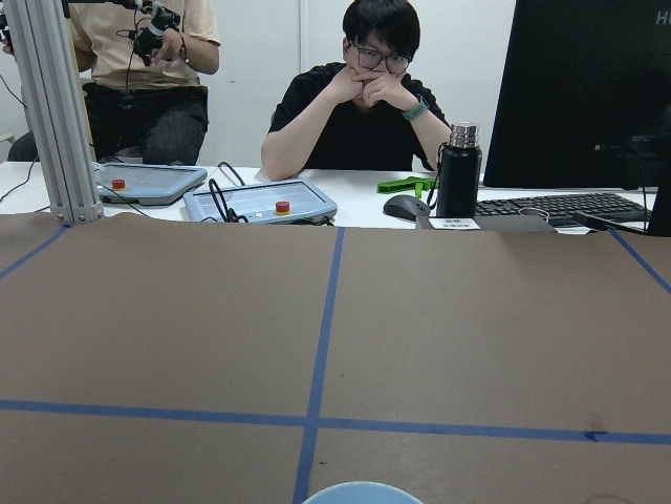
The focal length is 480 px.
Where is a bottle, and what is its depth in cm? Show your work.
Location: (459, 160)
Edges: (457, 216), (461, 122)
Size in the image = √((461 - 457)² + (216 - 122)²) = 94 px
Physical size ≈ 16.7 cm
Depth = focal length · physical size / size in the image = 480 · 16.7 / 94 = 85.3 cm
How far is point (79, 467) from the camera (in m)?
0.33
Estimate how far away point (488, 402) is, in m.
0.40
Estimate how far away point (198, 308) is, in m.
0.52
